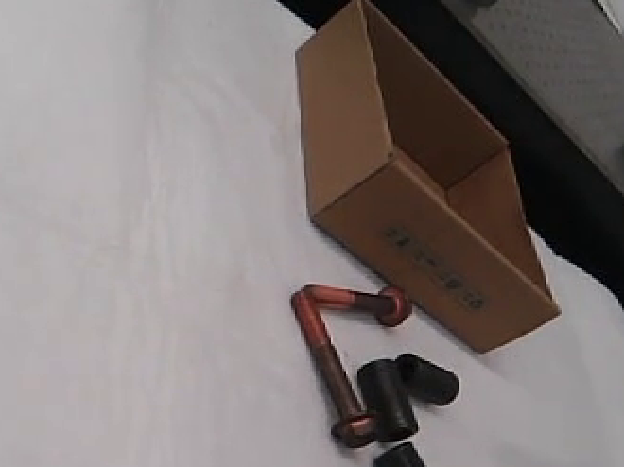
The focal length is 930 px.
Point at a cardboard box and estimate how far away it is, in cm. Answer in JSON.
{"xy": [369, 148], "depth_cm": 45.5}
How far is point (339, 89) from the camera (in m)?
0.504
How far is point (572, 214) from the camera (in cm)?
79.6
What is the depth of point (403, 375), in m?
0.444
